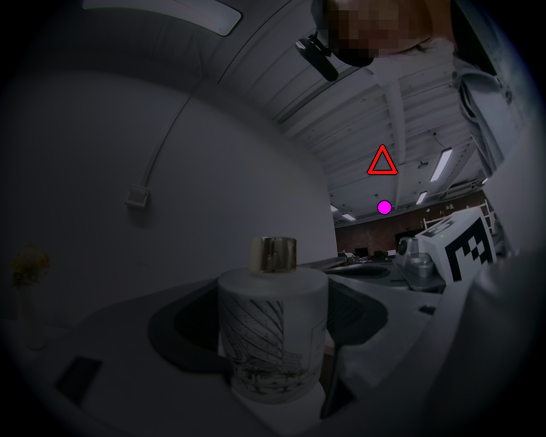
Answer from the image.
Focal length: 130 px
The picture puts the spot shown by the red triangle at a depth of 1.9 metres.
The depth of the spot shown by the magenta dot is 4.3 metres.
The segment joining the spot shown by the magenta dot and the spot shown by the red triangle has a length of 3.5 metres.
